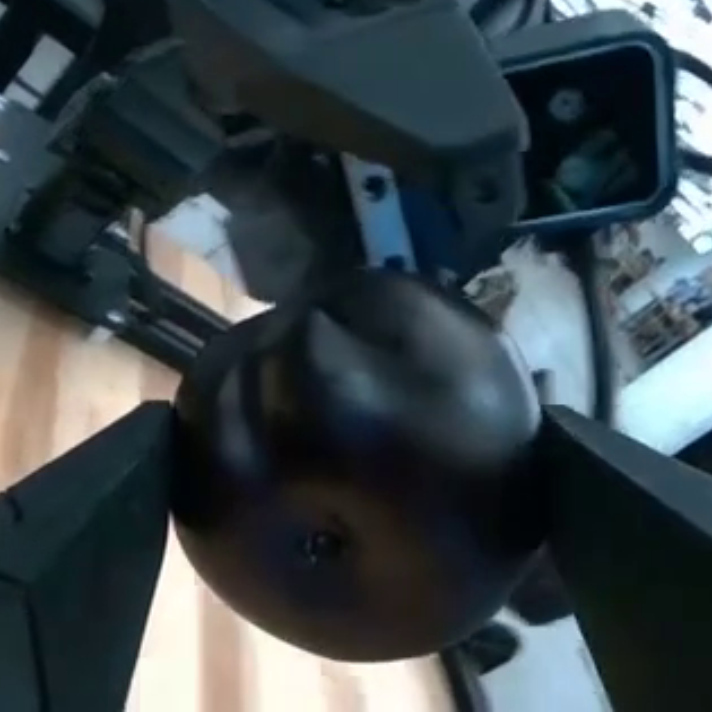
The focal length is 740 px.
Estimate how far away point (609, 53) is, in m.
0.18
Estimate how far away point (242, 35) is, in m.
0.12
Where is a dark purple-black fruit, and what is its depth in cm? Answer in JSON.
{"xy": [351, 462], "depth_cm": 9.4}
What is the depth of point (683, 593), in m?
0.07
